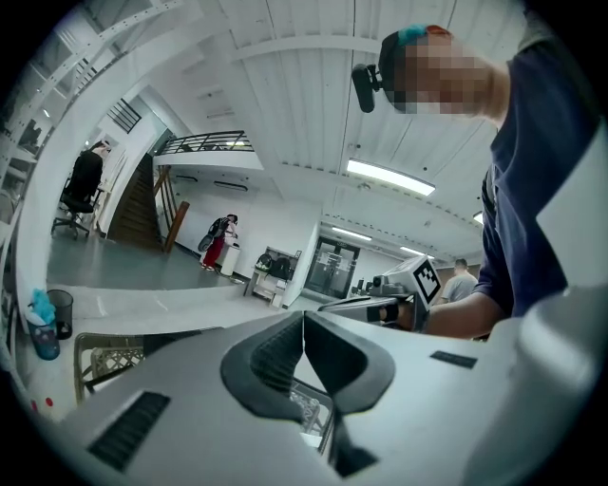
camera-to-spot at (286, 247) distance:
3.59 m
measured depth of the spot at (303, 140):
1.96 m
the spot at (321, 232) to the spot at (389, 160) depth separation:
3.90 m
nearer the camera, the spot at (202, 169) or the spot at (174, 207):
the spot at (174, 207)
the spot at (170, 219) observed depth:
2.89 m
